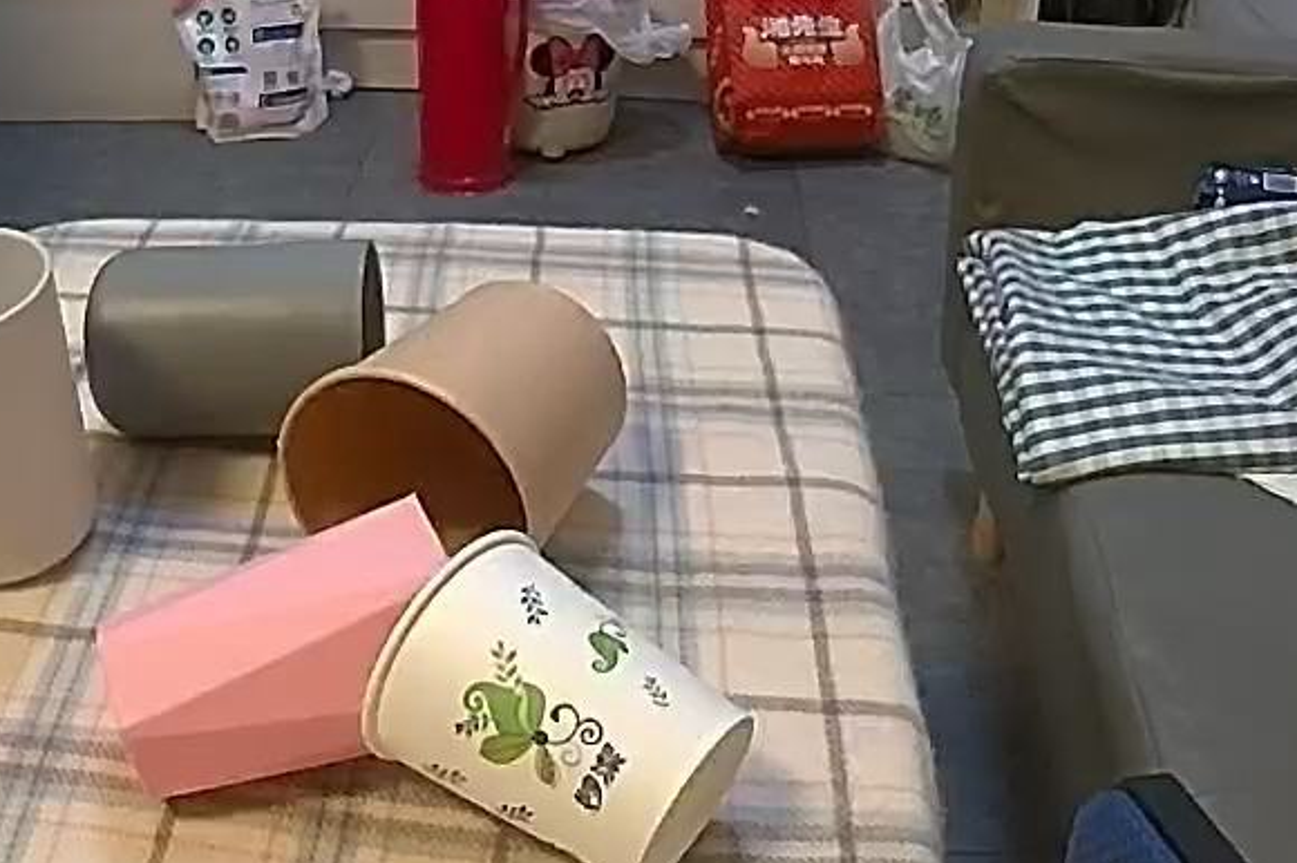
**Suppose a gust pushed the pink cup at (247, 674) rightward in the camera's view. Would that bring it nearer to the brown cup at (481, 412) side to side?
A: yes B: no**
A: yes

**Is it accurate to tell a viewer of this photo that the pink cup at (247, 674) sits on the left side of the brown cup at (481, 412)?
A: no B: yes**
B: yes

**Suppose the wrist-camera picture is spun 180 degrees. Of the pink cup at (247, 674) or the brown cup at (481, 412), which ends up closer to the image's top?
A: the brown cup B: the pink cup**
B: the pink cup

